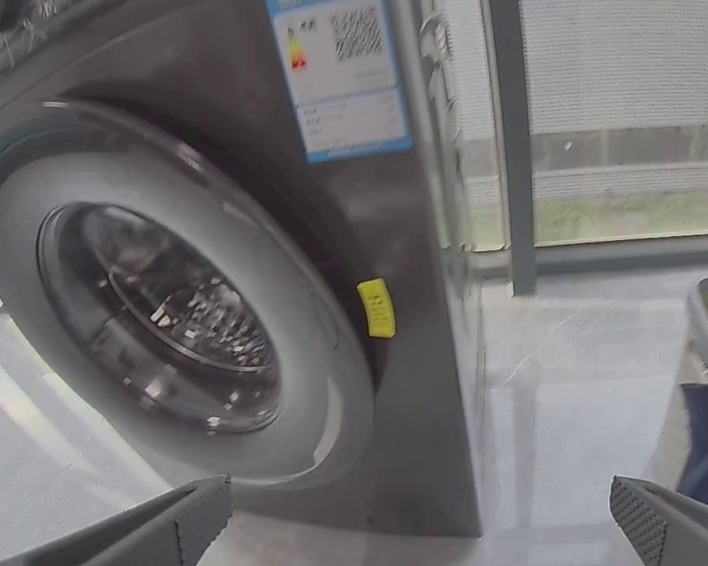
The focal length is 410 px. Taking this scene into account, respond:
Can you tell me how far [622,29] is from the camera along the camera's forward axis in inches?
28.82

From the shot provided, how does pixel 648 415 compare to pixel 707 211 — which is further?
pixel 707 211

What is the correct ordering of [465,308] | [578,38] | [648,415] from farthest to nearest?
[578,38] > [648,415] > [465,308]

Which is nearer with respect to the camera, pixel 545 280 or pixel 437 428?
pixel 437 428

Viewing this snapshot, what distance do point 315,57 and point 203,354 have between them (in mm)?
449

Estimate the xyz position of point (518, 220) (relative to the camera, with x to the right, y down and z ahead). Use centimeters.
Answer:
(38.2, -14.7, 90.7)

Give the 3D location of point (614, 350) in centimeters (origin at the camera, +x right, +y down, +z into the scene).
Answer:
(56.4, 15.3, 78.4)

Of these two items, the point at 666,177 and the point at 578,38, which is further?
the point at 666,177

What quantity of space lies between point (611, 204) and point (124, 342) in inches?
45.21

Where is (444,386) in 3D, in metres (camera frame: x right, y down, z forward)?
(0.080, 0.093, 0.355)

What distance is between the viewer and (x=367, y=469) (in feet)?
1.56

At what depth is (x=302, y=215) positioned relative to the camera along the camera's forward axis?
0.28 metres

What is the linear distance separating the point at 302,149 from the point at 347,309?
12.8 cm

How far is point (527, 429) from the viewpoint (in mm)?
702

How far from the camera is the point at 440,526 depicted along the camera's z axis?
1.788ft

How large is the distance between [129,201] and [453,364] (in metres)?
0.29

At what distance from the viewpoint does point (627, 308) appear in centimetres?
87.4

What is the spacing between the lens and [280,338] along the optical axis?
328 mm

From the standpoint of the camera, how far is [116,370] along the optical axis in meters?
0.51

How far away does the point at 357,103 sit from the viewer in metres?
0.23

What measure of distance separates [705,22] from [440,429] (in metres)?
1.09

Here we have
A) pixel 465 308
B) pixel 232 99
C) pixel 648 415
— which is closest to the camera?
pixel 232 99

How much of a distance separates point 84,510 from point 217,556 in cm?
38.9
